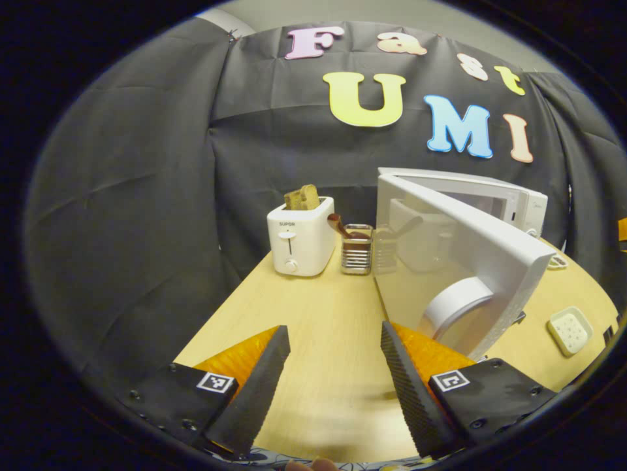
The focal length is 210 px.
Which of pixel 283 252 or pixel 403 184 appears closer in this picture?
pixel 403 184

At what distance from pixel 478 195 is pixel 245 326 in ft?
1.95

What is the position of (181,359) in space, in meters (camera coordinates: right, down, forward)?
(-0.232, 0.232, 0.237)

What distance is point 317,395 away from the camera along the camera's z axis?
201 millimetres

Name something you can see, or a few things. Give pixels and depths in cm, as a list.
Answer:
- metal holder [358, 252]: 49.6 cm
- swung-out microwave door [471, 261]: 11.3 cm
- white toaster [300, 239]: 46.4 cm
- wooden counter [320, 328]: 34.0 cm

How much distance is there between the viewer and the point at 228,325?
342mm

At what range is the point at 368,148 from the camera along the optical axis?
2.459ft

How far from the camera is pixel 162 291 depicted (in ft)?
1.74

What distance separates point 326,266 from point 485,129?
1.04m

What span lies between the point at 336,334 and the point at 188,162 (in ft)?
2.55

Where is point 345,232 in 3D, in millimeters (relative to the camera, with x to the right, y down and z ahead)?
(69, -7, 451)

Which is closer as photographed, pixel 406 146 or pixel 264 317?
pixel 264 317

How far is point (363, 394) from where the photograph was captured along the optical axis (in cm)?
19.5

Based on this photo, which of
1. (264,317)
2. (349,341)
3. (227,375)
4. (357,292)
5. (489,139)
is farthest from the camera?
(489,139)

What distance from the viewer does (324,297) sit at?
1.401 feet

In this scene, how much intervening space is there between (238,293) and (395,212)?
38.6cm

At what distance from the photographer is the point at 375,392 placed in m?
0.20

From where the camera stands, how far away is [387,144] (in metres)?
0.73
